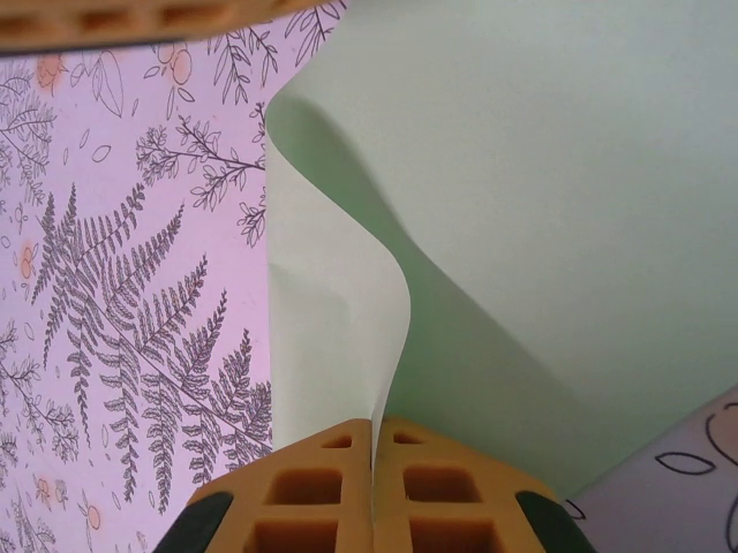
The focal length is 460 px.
<question>distance from camera to the spot at pixel column 437, row 97? Give it in mm. Leave out the unit.</question>
<answer>85</answer>
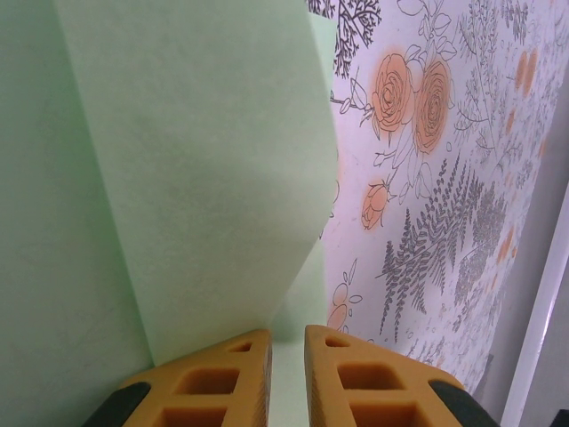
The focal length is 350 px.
<question>distance from camera to the spot at pixel column 223, row 370? Give it in mm. Leave out the unit.</question>
<answer>71</answer>
